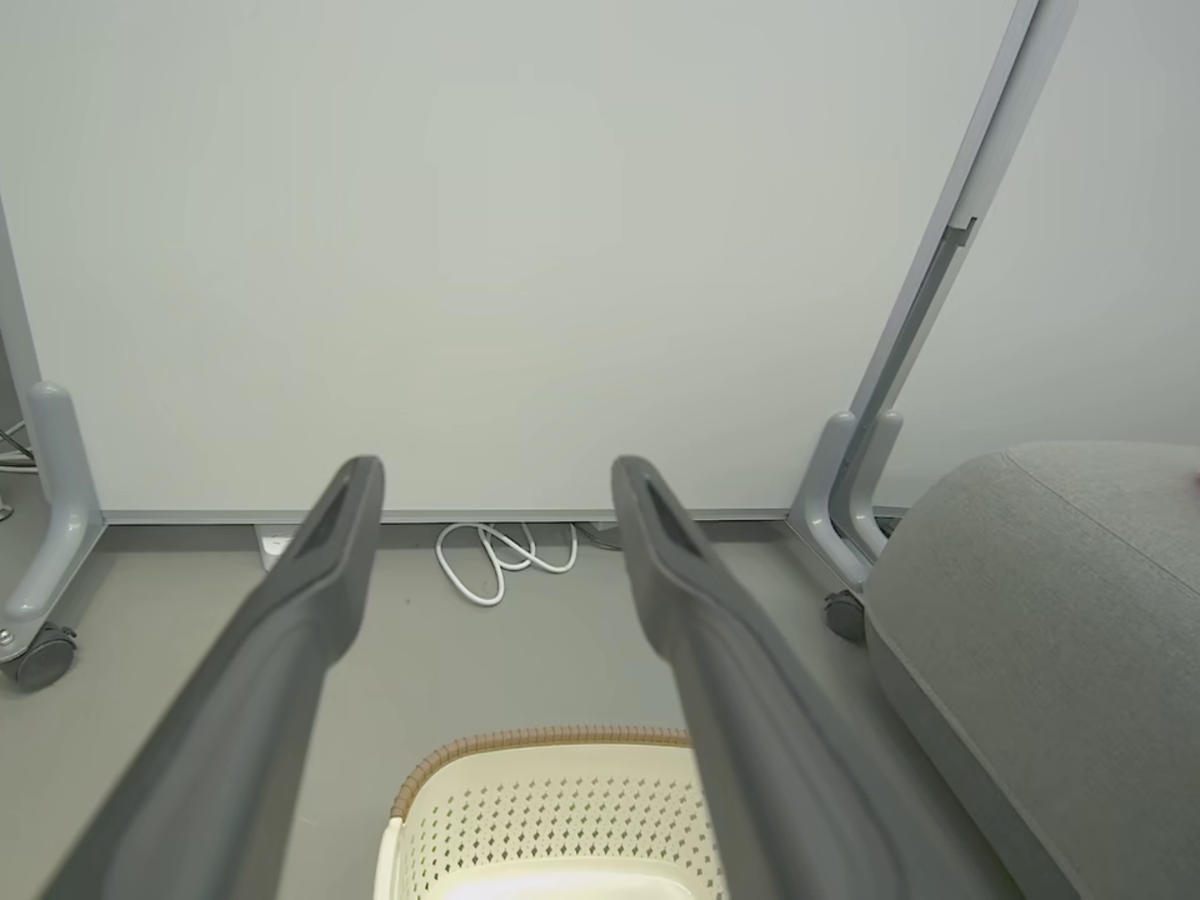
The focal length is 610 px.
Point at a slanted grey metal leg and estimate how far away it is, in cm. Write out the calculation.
Location: (76, 523)
Opposite edges: (34, 643), (74, 411)
Size in pixels = sqrt((74 - 34)^2 + (643 - 411)^2) = 235 px
Physical size ≈ 23.4 cm
Distance from the camera = focal length * physical size / size in pixels = 610 * 23.4 / 235 = 60.7 cm
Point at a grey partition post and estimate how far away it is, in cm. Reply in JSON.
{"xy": [833, 508], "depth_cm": 89.4}
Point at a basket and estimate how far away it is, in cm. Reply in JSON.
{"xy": [554, 814], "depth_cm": 47.3}
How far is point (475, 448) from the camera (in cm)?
73.2
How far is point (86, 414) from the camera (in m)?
0.633
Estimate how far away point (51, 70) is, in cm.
48.0
